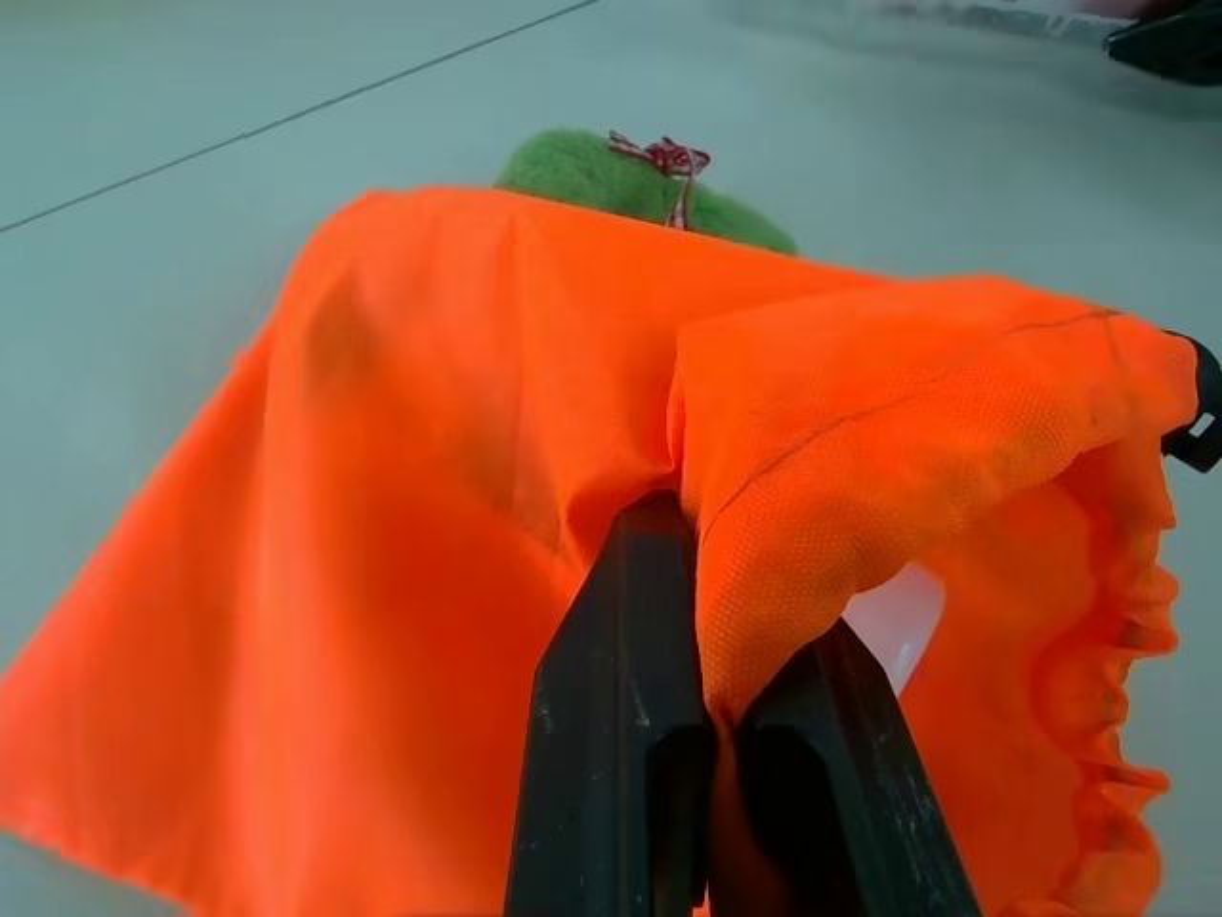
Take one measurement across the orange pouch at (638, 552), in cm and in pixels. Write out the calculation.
True size ≈ 17.0 cm
Endpoints: (100, 552), (1158, 552)
Size in the image = 1158 − 100 = 1058 px
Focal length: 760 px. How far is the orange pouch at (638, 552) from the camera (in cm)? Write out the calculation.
Distance from the camera = focal length × true size ÷ size in the image = 760 × 17.0 ÷ 1058 = 12.2 cm
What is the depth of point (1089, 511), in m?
0.10
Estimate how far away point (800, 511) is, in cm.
6.1
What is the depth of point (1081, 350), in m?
0.07
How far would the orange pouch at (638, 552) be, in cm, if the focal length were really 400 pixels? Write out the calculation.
Distance from the camera = focal length × true size ÷ size in the image = 400 × 17.0 ÷ 1058 = 6.4 cm
